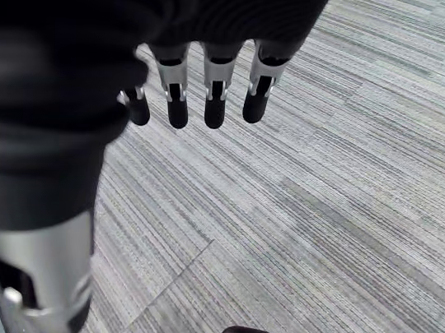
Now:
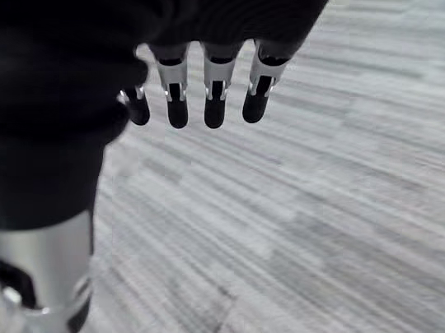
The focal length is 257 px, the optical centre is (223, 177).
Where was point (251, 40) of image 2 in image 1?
on the gripper
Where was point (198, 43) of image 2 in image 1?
on the gripper
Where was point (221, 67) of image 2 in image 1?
on the gripper
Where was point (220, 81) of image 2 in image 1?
on the gripper
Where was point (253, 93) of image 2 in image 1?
on the gripper
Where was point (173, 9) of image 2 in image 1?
on the gripper
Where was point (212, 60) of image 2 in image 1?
on the gripper
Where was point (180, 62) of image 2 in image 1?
on the gripper
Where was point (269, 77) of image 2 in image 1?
on the gripper
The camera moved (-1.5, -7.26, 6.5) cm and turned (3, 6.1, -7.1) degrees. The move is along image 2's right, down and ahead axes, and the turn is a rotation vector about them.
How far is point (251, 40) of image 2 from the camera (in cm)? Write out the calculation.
Same point in image 1: it moves with the camera, so can't triangulate
Depth ≈ 7.9 cm
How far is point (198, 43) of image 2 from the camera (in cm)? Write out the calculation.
Same point in image 1: it moves with the camera, so can't triangulate
Depth ≈ 8.3 cm
